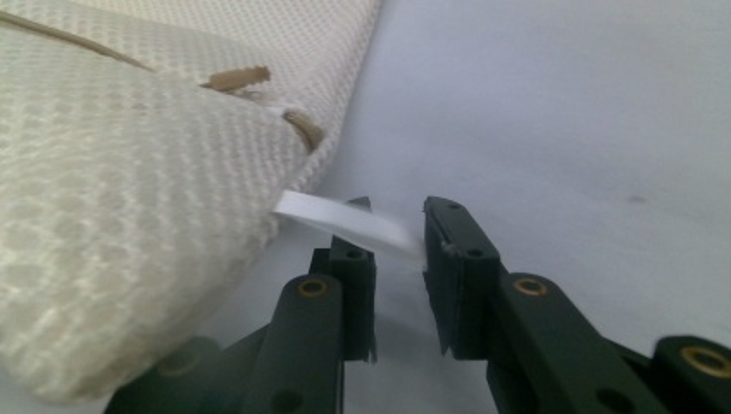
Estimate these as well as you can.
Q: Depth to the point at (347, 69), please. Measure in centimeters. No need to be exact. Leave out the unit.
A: 16
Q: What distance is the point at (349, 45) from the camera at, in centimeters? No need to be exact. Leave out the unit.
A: 17
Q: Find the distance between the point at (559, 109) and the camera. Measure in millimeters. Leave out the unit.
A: 148
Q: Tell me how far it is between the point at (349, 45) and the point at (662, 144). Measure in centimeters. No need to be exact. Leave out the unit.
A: 13
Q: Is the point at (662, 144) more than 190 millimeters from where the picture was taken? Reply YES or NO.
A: NO
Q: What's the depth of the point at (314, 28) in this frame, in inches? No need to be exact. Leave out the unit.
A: 7
